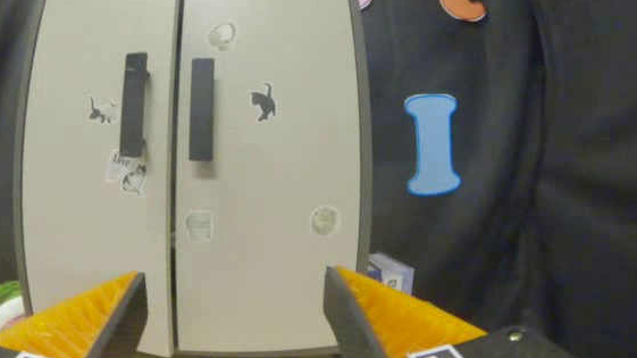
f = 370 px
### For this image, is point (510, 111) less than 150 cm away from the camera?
Yep

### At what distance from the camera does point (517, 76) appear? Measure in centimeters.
99.8 cm

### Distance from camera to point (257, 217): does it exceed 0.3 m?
Yep

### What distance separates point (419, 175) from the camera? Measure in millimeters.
1009 mm

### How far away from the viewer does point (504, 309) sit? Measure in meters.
1.135 m

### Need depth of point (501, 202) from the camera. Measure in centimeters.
104.6 cm

